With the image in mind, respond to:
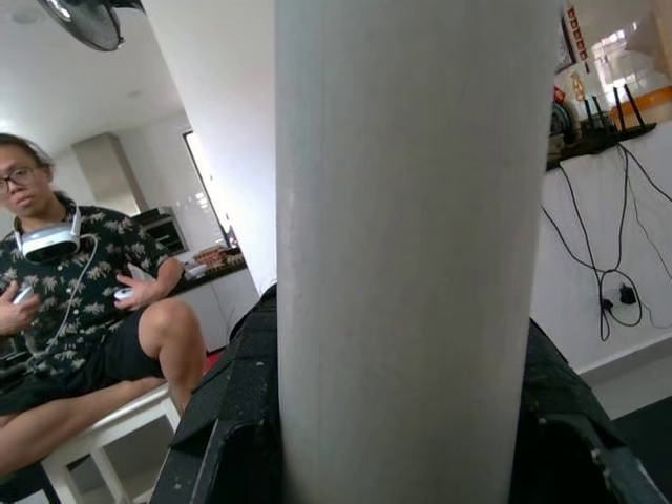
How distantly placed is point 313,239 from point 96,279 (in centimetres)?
138.5

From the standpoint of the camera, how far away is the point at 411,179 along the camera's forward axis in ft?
0.179

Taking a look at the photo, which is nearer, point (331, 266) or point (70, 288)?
point (331, 266)

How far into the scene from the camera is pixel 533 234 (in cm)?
6.3

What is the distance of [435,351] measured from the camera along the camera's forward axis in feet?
0.174

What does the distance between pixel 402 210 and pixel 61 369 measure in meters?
1.446

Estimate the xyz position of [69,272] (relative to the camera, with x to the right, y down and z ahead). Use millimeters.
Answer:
(-777, 71, 1214)

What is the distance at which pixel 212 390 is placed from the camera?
0.211 ft

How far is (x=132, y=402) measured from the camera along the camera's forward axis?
1117 millimetres

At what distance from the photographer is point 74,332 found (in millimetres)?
1216

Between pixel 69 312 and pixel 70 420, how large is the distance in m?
0.311

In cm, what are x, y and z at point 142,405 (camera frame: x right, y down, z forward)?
(-50.8, 41.0, 108.9)

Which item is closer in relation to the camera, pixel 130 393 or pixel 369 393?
pixel 369 393

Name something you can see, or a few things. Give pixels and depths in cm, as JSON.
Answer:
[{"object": "seated person", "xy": [72, 314], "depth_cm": 121.4}]

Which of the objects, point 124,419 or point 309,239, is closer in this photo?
point 309,239

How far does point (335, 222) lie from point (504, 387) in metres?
0.033

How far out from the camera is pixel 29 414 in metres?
1.033

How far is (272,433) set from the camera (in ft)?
0.198
